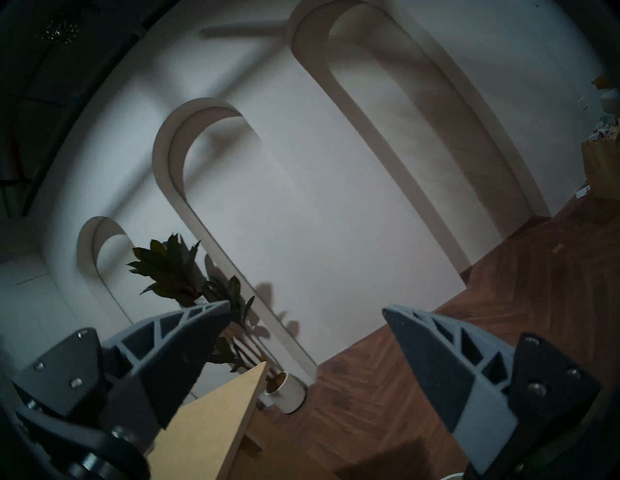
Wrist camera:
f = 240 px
distance camera pixel (217, 264)
Answer in a sentence. Answer: The distance from the camera to pixel (217, 264) comes out to 5.4 feet.
Measure pixel (393, 56) to pixel (136, 200), straight line. Answer in a sentence. Answer: Pixel (393, 56) and pixel (136, 200) sit about 7.0 feet from each other.
Depth estimate for pixel (529, 287), please. Answer in a sentence. Answer: The distance from the camera to pixel (529, 287) is 3.5 feet.
Would you say pixel (136, 200) lies more than 4 feet from where the camera is? Answer: Yes
closer to camera: pixel (285, 353) or pixel (278, 140)? Answer in a sentence. Answer: Between pixel (285, 353) and pixel (278, 140), the one closer to the camera is pixel (278, 140).
how far away is pixel (393, 56) from the camera in this shot
Answer in a sentence. Answer: From where the picture was taken, pixel (393, 56) is about 4.8 feet away.
Range to pixel (504, 183)? Answer in a sentence. Answer: Along the camera's viewing axis, pixel (504, 183) is 4.9 feet out.
